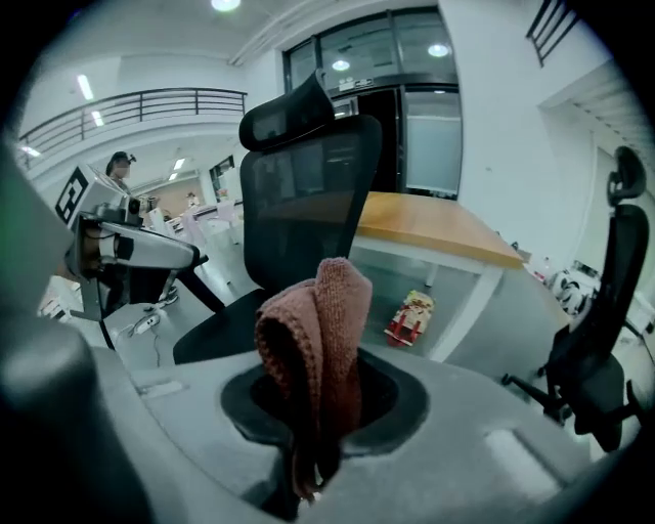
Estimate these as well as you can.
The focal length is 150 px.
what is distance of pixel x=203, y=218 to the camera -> 43.6 inches.
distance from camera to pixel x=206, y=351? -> 15.2 inches.
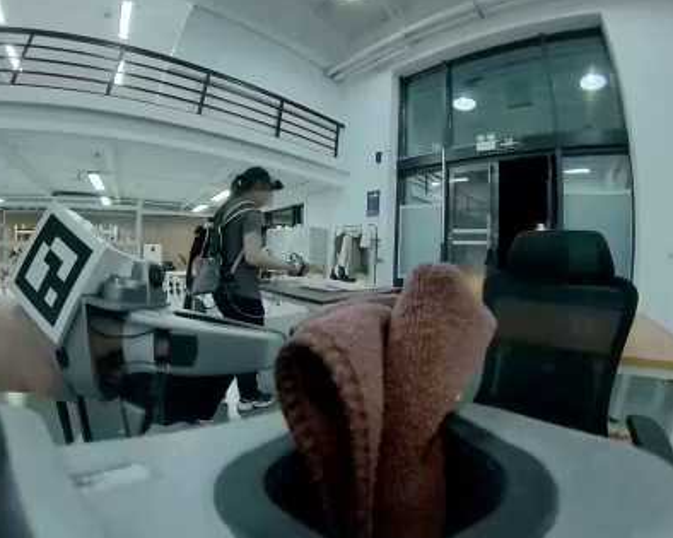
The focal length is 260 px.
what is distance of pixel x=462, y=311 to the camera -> 3.0 inches.
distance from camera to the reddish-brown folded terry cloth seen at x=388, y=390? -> 3.0 inches.
